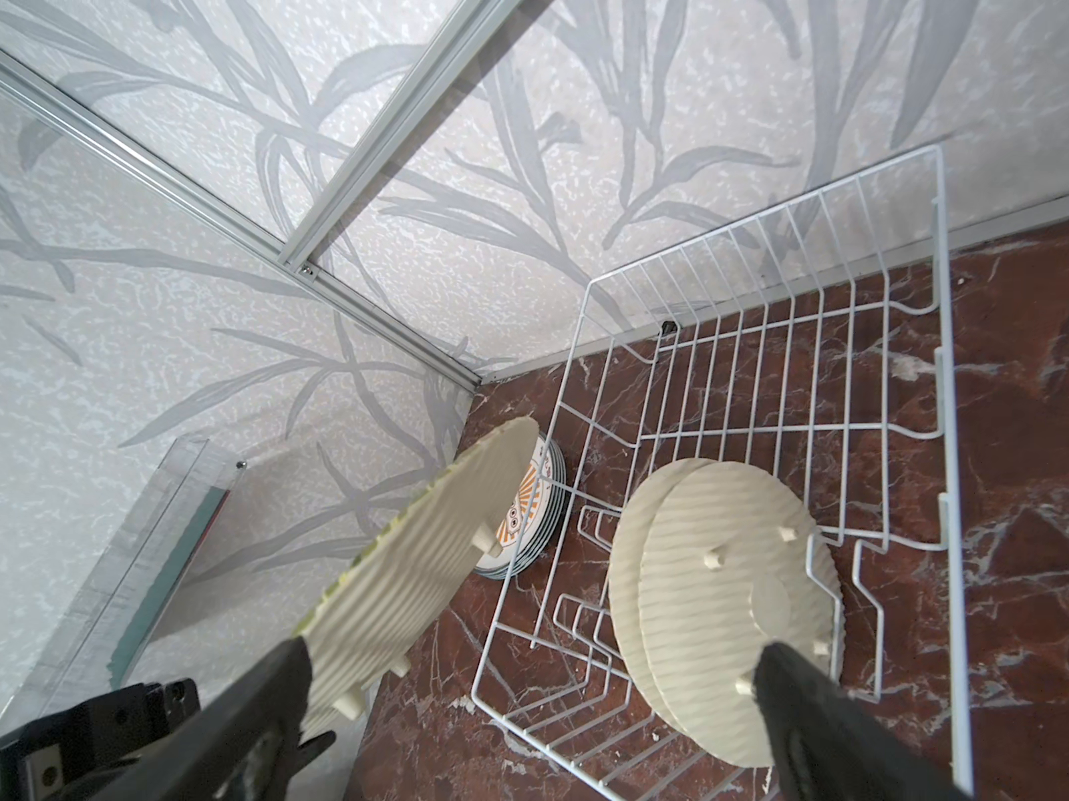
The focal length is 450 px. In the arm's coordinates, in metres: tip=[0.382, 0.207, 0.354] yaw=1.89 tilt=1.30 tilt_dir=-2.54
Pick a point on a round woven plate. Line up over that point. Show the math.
Round woven plate: pixel (647, 498)
Going straight down, the gripper lands at: (927, 774)
Gap right in the image ≈ -0.066 m
Gap up in the image ≈ 0.137 m
Image right, in the arm's axes = (cos(yaw), sin(yaw)) = (cos(1.89), sin(1.89)) = (-0.314, 0.949)
Image up, in the arm's axes = (-sin(yaw), cos(yaw)) = (-0.949, -0.314)
Move = gap right * image right + gap up * image up = -0.066 * (-0.314, 0.949) + 0.137 * (-0.949, -0.314) = (-0.109, -0.106) m
Goal = tip + move = (0.382, 0.207) + (-0.109, -0.106) = (0.273, 0.101) m
Length of the move = sqrt((-0.109)^2 + (-0.106)^2) = 0.152 m
Lined up to begin with (within 0.02 m)? 0.152 >= 0.02, so no
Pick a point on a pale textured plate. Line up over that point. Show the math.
Pale textured plate: pixel (731, 593)
Going straight down, the gripper lands at: (927, 774)
Gap right in the image ≈ -0.042 m
Gap up in the image ≈ 0.081 m
Image right, in the arm's axes = (cos(yaw), sin(yaw)) = (cos(1.89), sin(1.89)) = (-0.314, 0.949)
Image up, in the arm's axes = (-sin(yaw), cos(yaw)) = (-0.949, -0.314)
Move = gap right * image right + gap up * image up = -0.042 * (-0.314, 0.949) + 0.081 * (-0.949, -0.314) = (-0.064, -0.065) m
Goal = tip + move = (0.382, 0.207) + (-0.064, -0.065) = (0.318, 0.142) m
Length of the move = sqrt((-0.064)^2 + (-0.065)^2) = 0.091 m
Lined up to begin with (within 0.02 m)? 0.091 >= 0.02, so no
